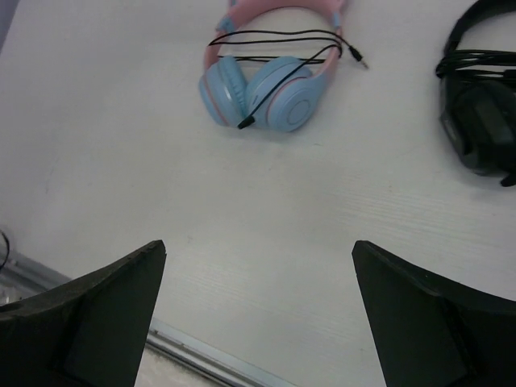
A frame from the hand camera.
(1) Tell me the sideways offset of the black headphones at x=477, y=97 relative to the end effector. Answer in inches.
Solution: 7.6 inches to the right.
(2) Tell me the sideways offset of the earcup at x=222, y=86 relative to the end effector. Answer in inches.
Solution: 1.6 inches to the left.
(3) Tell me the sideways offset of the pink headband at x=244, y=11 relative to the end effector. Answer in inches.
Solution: 0.7 inches to the left.
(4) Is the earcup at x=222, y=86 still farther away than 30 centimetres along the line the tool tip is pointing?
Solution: No.
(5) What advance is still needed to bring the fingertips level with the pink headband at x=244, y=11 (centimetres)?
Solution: About 39.4 centimetres.
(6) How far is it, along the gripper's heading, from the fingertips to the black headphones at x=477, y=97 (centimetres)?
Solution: About 16.5 centimetres.
